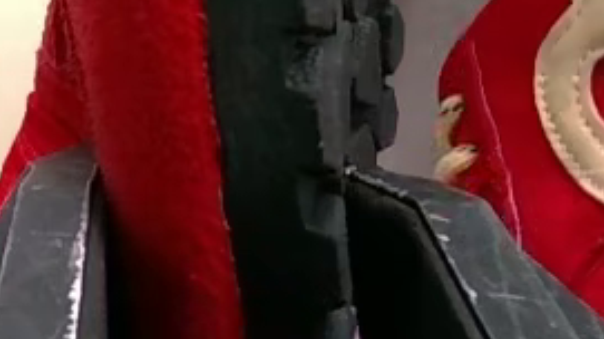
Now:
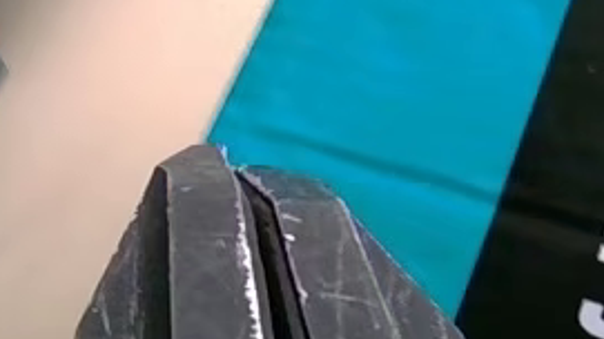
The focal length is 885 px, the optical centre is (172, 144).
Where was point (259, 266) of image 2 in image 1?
on the gripper
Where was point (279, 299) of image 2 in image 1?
on the gripper
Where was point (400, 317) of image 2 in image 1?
on the gripper
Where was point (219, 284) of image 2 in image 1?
on the gripper
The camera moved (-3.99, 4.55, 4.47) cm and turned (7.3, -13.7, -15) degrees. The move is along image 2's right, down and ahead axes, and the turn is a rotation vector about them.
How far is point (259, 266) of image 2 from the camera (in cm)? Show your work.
Match in image 1: it moves with the camera, so can't triangulate
Estimated depth ≈ 7.2 cm
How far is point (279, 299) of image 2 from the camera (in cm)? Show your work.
Match in image 1: it moves with the camera, so can't triangulate
Estimated depth ≈ 7.1 cm
